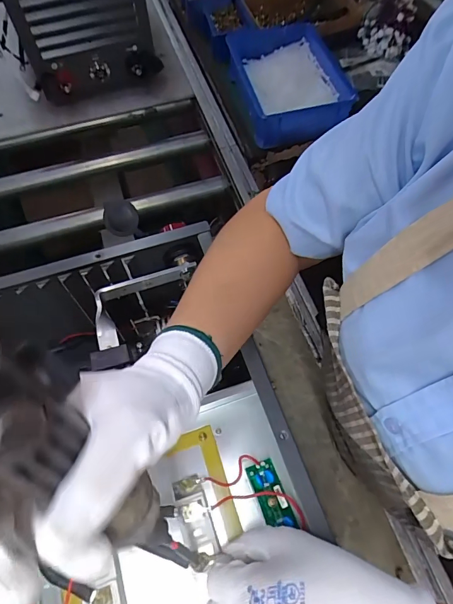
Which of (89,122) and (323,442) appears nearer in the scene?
(323,442)

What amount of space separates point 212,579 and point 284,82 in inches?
37.59

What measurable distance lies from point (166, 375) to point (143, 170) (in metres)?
0.795

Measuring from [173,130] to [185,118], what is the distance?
0.045 metres

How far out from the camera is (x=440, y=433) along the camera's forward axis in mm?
241

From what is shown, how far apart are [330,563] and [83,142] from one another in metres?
1.050

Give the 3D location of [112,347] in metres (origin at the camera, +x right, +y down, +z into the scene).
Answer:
(-0.121, 0.048, 0.413)

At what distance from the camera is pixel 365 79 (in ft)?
3.213

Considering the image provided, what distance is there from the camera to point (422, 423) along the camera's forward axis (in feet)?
0.821

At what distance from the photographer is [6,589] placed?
151 mm

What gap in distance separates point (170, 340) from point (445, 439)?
0.595ft

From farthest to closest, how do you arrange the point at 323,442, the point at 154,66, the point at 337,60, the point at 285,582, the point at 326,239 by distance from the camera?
the point at 337,60 → the point at 154,66 → the point at 323,442 → the point at 326,239 → the point at 285,582

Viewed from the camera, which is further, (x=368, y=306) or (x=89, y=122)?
(x=89, y=122)

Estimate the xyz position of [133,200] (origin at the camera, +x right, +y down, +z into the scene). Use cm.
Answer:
(-19.5, -21.2, 81.4)

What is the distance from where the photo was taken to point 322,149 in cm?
30.6

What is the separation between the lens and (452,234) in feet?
0.728

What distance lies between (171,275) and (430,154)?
0.985 ft

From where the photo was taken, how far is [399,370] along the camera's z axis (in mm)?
256

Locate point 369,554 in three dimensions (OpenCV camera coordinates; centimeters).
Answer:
(18.8, 33.2, 51.1)

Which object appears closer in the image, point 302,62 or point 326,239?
point 326,239

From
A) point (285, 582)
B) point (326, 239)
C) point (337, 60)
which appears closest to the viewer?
point (285, 582)

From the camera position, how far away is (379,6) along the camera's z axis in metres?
1.055

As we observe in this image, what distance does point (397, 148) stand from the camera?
241 mm
